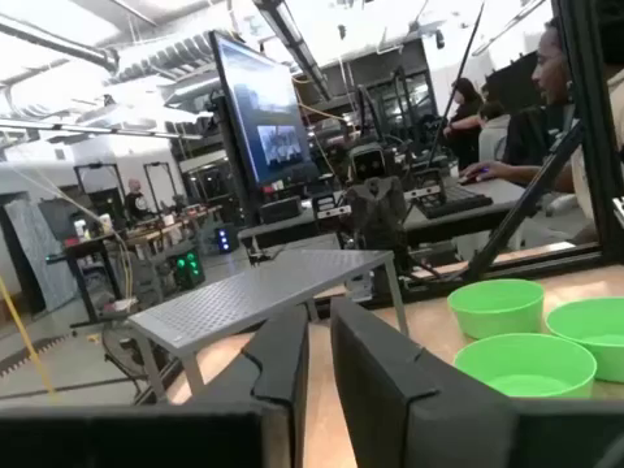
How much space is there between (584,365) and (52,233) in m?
4.25

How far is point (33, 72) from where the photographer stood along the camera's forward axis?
3961 millimetres

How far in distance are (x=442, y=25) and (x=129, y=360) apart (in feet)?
15.06

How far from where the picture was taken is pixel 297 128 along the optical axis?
5.239ft

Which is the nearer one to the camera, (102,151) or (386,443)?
(386,443)

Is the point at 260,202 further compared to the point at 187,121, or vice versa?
the point at 187,121

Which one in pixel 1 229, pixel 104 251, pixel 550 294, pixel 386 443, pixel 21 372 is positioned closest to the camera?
pixel 386 443

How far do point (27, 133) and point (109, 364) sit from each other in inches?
120.91

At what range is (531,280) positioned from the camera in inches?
28.36

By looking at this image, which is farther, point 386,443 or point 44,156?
point 44,156

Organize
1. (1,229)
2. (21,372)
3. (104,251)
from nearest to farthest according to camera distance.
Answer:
(21,372)
(104,251)
(1,229)

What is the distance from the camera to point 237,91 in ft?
3.60

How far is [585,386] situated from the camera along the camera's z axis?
1.209ft

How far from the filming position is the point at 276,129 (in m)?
1.36

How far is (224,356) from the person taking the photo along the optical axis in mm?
716

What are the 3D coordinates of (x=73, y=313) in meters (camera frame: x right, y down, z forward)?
(-2.607, 0.874, 4.346)

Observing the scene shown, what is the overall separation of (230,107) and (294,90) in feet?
2.02

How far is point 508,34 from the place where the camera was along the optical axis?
465.1 cm

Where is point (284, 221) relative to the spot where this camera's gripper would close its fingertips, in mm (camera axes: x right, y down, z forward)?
(-83, -55, 1092)

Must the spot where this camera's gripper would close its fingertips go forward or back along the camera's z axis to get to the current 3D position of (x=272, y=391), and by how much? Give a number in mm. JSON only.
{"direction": "back", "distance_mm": 49}

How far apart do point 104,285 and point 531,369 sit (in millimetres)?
4293

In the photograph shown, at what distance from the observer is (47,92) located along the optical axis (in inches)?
159.62

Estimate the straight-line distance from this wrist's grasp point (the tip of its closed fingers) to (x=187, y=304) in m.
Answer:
0.48

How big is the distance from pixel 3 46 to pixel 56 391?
119.06 inches

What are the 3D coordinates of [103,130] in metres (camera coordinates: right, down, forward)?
(-2.425, -1.201, 4.674)

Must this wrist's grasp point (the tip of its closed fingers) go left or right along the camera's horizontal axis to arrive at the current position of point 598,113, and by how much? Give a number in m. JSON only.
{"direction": "right", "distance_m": 0.394}

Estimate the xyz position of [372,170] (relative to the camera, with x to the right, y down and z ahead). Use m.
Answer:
(0.088, -0.094, 0.642)
